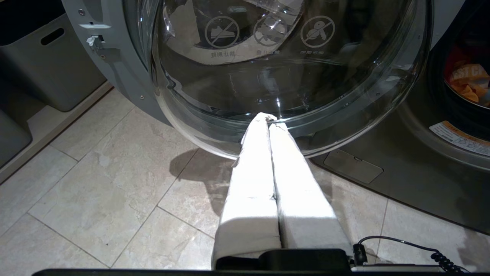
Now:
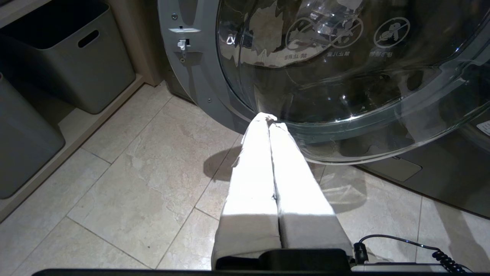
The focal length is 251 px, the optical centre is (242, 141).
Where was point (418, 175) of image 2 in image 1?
[381, 178]
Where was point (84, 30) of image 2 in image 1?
[47, 28]
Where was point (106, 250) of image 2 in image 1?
[64, 247]
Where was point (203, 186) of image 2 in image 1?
[167, 184]
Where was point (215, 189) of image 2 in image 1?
[179, 188]
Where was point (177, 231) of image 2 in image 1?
[136, 229]
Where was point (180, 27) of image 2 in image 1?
[91, 23]
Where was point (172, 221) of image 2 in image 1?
[133, 219]
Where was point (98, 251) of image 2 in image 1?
[56, 248]
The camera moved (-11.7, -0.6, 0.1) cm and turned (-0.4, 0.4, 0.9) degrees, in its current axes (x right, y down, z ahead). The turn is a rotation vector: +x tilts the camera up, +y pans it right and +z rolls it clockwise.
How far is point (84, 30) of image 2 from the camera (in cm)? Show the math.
Match in image 1: (47, 28)
Lens distortion: small
Corrected for the turn = (47, 28) rotated by (0.4, -0.4, -0.9) degrees = (42, 28)
Shift in x = 42 - 84 = -42 px
Pixels from centre = 42 - 242 = -200 px
Depth = (focal length * move right - pixels from centre * move ahead) / shift = (251 * (-11.7) - (-200) * 0.1) / (-42) = (-2936.7 - (-20)) / (-42) = -2916.7 / (-42) = 69.4 cm
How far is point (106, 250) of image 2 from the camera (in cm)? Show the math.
Match in image 1: (64, 247)
Lens distortion: small
Corrected for the turn = (64, 247) rotated by (0.4, -0.4, -0.9) degrees = (64, 248)
Shift in x = 64 - 106 = -42 px
Pixels from centre = 64 - 242 = -178 px
Depth = (focal length * move right - pixels from centre * move ahead) / shift = (251 * (-11.7) - (-178) * 0.1) / (-42) = (-2936.7 - (-17.8)) / (-42) = -2918.9 / (-42) = 69.5 cm
